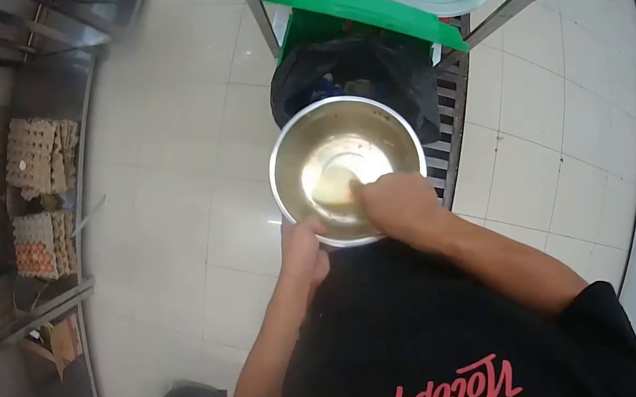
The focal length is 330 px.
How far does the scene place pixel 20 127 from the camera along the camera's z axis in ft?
3.237

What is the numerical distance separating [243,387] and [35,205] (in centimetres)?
154.3

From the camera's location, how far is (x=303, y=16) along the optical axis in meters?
0.749

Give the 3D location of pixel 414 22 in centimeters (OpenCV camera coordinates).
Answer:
(16.4, -29.9, 48.2)

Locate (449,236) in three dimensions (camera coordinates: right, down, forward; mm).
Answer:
(152, 41, 359)

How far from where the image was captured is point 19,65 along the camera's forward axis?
4.094ft

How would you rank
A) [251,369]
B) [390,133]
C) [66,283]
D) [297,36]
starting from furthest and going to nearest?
[66,283], [297,36], [390,133], [251,369]

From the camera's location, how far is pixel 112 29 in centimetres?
118.2

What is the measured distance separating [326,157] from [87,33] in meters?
1.384

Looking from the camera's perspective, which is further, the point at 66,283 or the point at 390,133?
the point at 66,283

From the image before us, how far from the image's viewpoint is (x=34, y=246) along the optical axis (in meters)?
1.075

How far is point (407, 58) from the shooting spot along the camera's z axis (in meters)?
0.775

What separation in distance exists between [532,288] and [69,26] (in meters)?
1.786

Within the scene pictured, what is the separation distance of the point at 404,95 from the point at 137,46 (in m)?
1.230

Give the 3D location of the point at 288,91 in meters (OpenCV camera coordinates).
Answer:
(-0.071, -0.264, 0.779)

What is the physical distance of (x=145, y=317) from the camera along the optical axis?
1465 millimetres

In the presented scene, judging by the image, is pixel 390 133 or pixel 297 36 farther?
pixel 297 36

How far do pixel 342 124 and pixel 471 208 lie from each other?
1.032 metres

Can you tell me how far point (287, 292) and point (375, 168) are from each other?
26.4cm

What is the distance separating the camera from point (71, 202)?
132.2cm

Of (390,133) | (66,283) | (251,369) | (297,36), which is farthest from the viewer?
(66,283)

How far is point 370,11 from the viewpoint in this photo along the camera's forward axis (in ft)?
1.603
